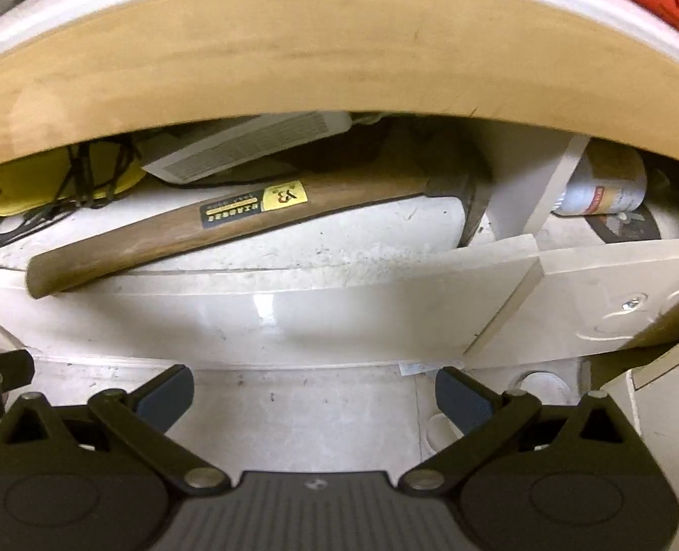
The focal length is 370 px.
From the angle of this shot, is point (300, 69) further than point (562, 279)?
No

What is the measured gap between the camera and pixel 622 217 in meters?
0.250

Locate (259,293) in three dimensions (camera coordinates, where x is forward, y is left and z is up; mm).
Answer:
(213, 46, -11)

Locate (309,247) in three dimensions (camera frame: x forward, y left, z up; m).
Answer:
(0.228, 0.018, 0.017)

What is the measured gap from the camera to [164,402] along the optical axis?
10.0 cm

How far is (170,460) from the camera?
0.189 feet

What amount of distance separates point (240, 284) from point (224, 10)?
0.158 metres

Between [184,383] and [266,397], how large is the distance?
10.29 inches

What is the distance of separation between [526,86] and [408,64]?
42mm

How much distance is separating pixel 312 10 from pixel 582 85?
95 mm

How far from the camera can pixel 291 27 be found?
88 mm

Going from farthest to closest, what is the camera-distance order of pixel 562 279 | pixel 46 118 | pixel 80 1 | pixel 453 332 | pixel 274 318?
pixel 453 332 > pixel 274 318 > pixel 562 279 > pixel 46 118 > pixel 80 1

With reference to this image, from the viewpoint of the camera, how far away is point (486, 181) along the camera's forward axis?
229mm

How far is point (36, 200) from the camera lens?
0.213 m

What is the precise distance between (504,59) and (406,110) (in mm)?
38

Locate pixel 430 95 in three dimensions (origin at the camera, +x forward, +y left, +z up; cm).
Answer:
(11.0, -3.1, 5.8)

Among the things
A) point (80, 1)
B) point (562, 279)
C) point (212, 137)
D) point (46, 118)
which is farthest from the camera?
point (212, 137)

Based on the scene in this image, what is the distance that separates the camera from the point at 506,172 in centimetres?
21.1

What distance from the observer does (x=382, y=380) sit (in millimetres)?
372

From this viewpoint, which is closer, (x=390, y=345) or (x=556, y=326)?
(x=556, y=326)

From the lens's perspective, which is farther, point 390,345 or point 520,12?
point 390,345

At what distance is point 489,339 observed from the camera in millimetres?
262

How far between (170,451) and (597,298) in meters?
0.259
